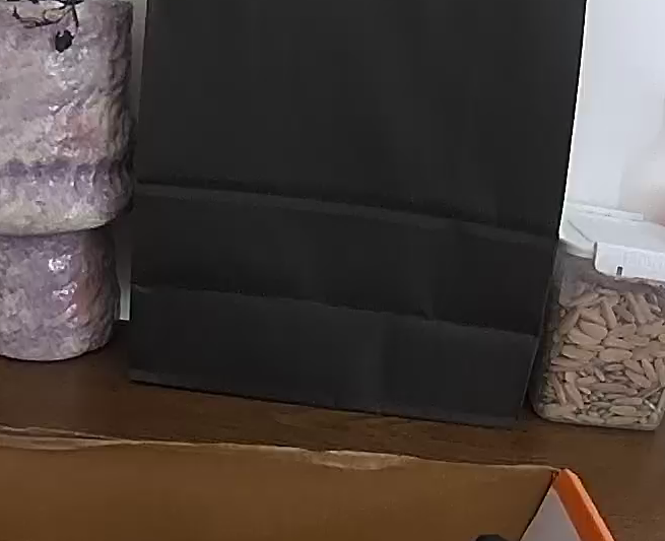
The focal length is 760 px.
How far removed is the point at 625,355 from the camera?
46.5 centimetres

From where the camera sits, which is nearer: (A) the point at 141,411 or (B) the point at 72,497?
(B) the point at 72,497

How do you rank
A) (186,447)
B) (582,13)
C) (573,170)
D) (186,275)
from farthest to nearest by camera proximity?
1. (573,170)
2. (186,275)
3. (582,13)
4. (186,447)

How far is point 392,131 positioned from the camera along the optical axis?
434 millimetres

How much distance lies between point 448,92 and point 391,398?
0.19 metres

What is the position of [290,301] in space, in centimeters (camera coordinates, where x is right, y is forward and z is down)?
(-2.5, 46.3, 1.9)

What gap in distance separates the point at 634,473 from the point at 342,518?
0.759 feet

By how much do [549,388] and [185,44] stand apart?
312 millimetres

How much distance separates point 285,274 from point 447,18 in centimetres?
18.1

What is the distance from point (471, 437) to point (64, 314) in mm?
279

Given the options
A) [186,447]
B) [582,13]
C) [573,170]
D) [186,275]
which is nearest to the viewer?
[186,447]

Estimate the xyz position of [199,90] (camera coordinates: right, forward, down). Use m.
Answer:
(-0.076, 0.433, -0.107)

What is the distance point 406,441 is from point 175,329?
160mm

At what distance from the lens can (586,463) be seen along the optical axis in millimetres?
441

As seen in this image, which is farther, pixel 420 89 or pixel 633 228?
pixel 633 228

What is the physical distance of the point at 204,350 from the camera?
0.47 metres

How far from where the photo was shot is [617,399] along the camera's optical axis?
477mm

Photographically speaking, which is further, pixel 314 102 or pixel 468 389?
pixel 468 389

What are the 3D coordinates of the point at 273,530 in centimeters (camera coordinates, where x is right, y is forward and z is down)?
(-2.3, 29.7, 10.6)

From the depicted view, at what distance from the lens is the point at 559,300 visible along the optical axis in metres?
0.46

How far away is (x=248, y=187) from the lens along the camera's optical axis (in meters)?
0.45

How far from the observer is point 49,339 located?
48.6 cm

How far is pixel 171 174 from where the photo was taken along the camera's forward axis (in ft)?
1.46
